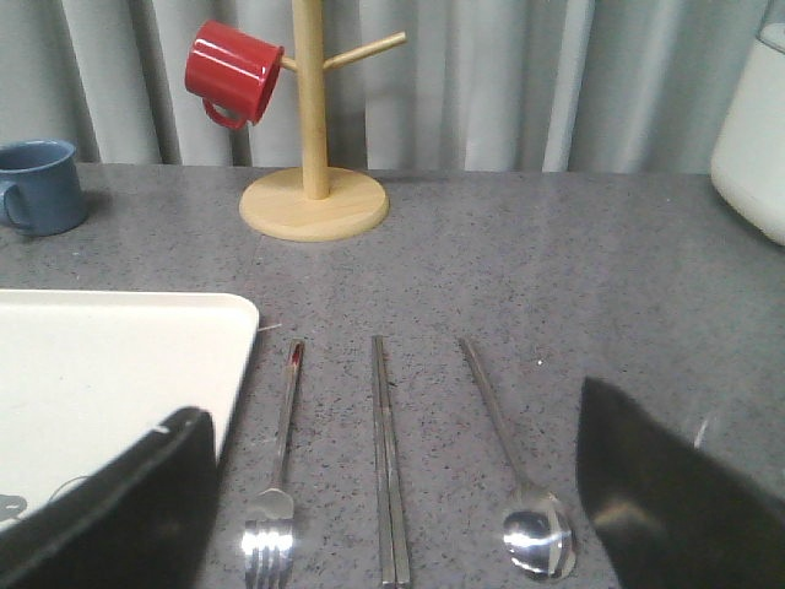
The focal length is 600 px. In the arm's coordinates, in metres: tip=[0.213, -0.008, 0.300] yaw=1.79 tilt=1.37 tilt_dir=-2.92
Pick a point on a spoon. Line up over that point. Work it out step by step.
Spoon: pixel (537, 536)
Where the gripper would land: below the image
Gap right in the image ≈ 0.065 m
Gap up in the image ≈ 0.115 m
Image right, in the arm's axes = (cos(yaw), sin(yaw)) = (cos(1.79), sin(1.79)) = (-0.217, 0.976)
Image up, in the arm's axes = (-sin(yaw), cos(yaw)) = (-0.976, -0.217)
Move = gap right × image right + gap up × image up = 0.065 × (-0.217, 0.976) + 0.115 × (-0.976, -0.217) = (-0.126, 0.038) m
New position = tip + move = (0.213, -0.008) + (-0.126, 0.038) = (0.087, 0.030) m
Length of the move = √((-0.126)² + 0.038²) = 0.132 m
Lined up before moving (within 0.02 m)? 0.132 ≥ 0.02, so no
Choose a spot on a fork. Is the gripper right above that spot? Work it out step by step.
Fork: pixel (268, 539)
Where the gripper would land: below the image
Gap right in the image ≈ -0.072 m
Gap up in the image ≈ 0.106 m
Image right, in the arm's axes = (cos(yaw), sin(yaw)) = (cos(1.79), sin(1.79)) = (-0.217, 0.976)
Image up, in the arm's axes = (-sin(yaw), cos(yaw)) = (-0.976, -0.217)
Move = gap right × image right + gap up × image up = -0.072 × (-0.217, 0.976) + 0.106 × (-0.976, -0.217) = (-0.088, -0.093) m
New position = tip + move = (0.213, -0.008) + (-0.088, -0.093) = (0.125, -0.101) m
Length of the move = √((-0.088)² + (-0.093)²) = 0.128 m
Lined up (within 0.02 m)? 0.128 ≥ 0.02, so no
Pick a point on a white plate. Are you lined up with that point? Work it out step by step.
White plate: pixel (96, 365)
Where the gripper would land: below the image
Gap right in the image ≈ -0.210 m
Gap up in the image ≈ 0.236 m
Image right, in the arm's axes = (cos(yaw), sin(yaw)) = (cos(1.79), sin(1.79)) = (-0.217, 0.976)
Image up, in the arm's axes = (-sin(yaw), cos(yaw)) = (-0.976, -0.217)
Move = gap right × image right + gap up × image up = -0.210 × (-0.217, 0.976) + 0.236 × (-0.976, -0.217) = (-0.185, -0.256) m
New position = tip + move = (0.213, -0.008) + (-0.185, -0.256) = (0.028, -0.264) m
Length of the move = √((-0.185)² + (-0.256)²) = 0.316 m
Lined up (within 0.02 m)? 0.316 ≥ 0.02, so no
